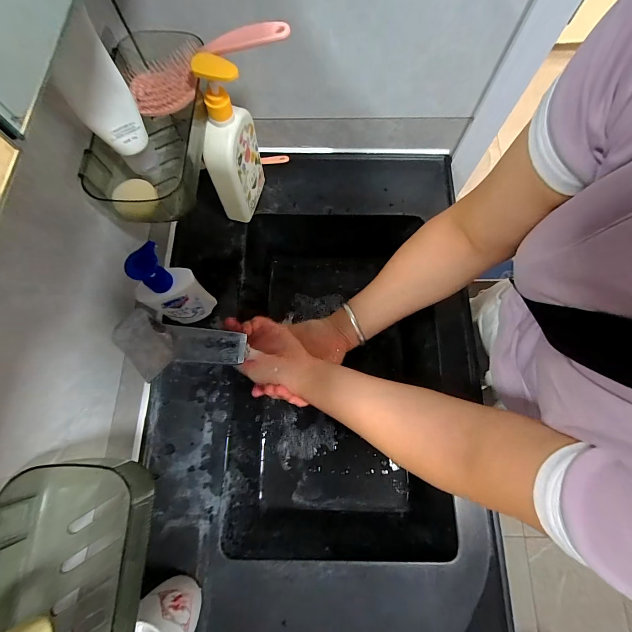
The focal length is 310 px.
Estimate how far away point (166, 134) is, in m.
0.36
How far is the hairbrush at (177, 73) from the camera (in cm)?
37.4
